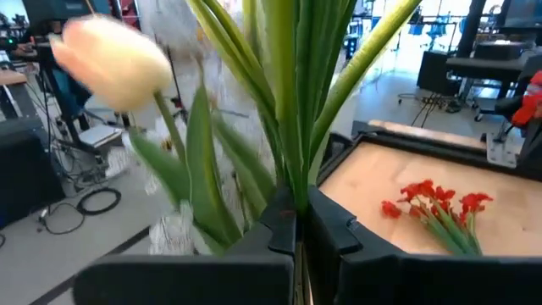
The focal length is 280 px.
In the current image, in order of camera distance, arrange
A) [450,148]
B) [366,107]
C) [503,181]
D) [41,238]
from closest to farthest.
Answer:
[503,181] < [450,148] < [41,238] < [366,107]

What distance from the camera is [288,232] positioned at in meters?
0.07

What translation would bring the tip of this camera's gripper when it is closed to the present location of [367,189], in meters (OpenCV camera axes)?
(0.182, 0.051, 0.450)

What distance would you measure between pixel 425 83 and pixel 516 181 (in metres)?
3.95

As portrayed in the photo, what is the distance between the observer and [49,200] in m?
2.02

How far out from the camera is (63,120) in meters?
2.66

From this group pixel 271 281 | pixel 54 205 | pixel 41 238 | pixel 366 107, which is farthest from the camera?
pixel 366 107

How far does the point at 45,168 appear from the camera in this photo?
6.437 feet

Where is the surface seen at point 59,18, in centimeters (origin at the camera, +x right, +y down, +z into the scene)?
(-165.2, -106.0, 210.3)

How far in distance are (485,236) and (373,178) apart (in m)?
0.22

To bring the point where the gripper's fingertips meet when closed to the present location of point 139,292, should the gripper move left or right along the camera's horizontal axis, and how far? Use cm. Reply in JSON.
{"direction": "left", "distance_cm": 2.8}

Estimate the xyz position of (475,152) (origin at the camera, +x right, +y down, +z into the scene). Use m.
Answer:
(0.493, -0.006, 0.662)

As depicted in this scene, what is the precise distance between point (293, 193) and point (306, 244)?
0.69 inches

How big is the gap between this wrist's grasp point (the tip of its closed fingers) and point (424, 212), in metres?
0.43

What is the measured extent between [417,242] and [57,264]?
1867 mm

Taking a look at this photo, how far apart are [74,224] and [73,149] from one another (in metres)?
1.31

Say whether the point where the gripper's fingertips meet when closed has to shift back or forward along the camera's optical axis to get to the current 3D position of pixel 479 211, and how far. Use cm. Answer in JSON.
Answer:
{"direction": "forward", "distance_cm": 35.7}

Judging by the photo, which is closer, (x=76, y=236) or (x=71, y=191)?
(x=76, y=236)

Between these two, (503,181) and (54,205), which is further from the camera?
(54,205)

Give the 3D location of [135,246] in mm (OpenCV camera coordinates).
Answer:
(-821, 549, 1633)

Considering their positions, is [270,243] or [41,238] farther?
[41,238]

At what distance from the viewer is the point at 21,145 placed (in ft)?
5.97

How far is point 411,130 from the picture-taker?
80.5cm

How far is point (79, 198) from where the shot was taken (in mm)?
2083

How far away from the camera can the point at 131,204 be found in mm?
2010

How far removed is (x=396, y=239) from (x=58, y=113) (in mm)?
3234

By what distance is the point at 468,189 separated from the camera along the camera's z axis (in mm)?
552
